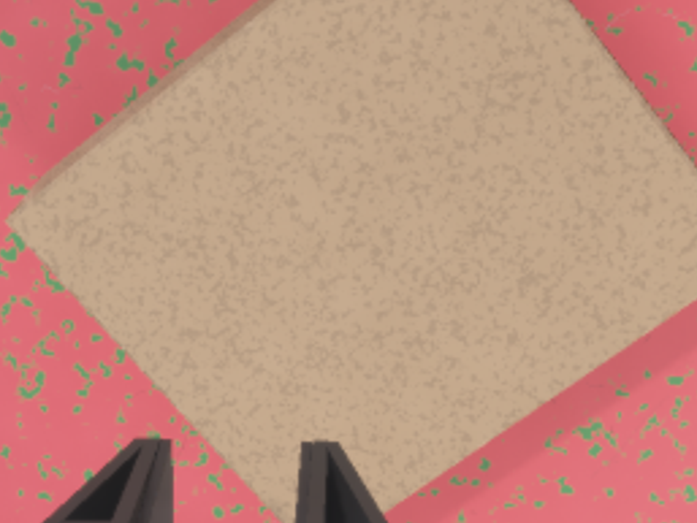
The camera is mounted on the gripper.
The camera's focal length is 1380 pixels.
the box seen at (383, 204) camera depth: 20.5 centimetres
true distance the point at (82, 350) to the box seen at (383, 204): 6.8 centimetres
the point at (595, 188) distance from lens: 20.3 centimetres
